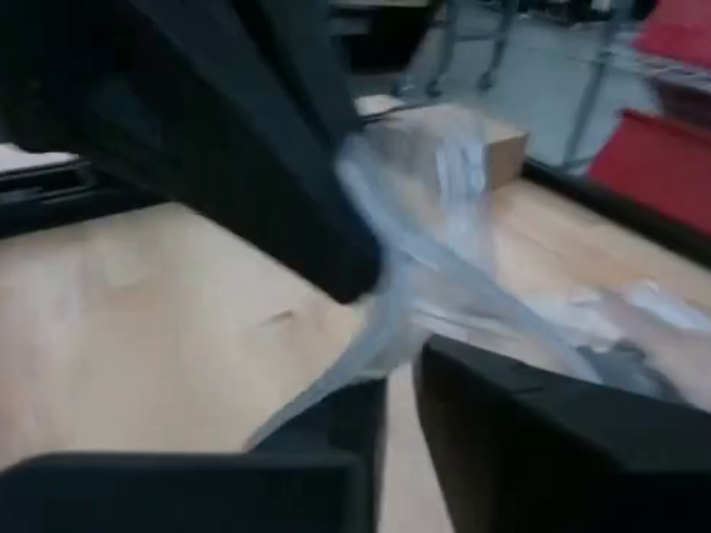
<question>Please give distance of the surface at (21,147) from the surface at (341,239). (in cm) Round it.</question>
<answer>8 cm or so.</answer>
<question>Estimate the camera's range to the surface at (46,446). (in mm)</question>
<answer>The camera is 217 mm from the surface at (46,446).</answer>
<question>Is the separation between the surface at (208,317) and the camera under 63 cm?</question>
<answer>Yes.</answer>
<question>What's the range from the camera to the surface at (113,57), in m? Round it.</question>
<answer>About 0.09 m.</answer>
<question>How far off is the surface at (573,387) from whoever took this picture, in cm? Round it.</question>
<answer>Approximately 7 cm.</answer>
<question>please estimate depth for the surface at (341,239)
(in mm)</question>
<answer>Estimated at 79 mm.</answer>
